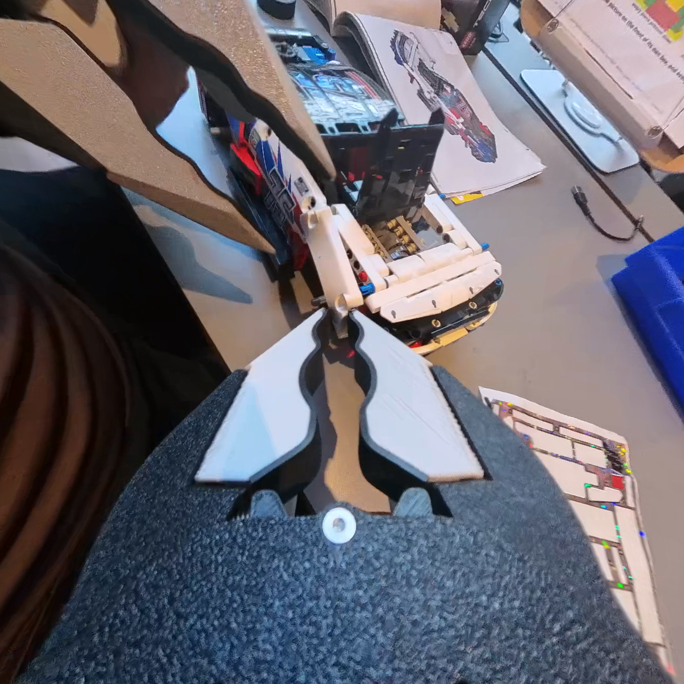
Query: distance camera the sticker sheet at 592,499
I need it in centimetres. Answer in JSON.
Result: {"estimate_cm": 22.9}
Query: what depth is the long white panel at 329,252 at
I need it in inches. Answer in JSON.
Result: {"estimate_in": 5.7}
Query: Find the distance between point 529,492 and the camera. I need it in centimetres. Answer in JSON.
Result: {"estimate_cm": 6.1}
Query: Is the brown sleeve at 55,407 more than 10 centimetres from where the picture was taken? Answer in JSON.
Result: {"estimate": true}
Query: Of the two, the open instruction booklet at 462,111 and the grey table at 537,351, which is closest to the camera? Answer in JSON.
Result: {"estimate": "grey table"}
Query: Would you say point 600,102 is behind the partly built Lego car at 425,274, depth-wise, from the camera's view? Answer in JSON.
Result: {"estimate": true}
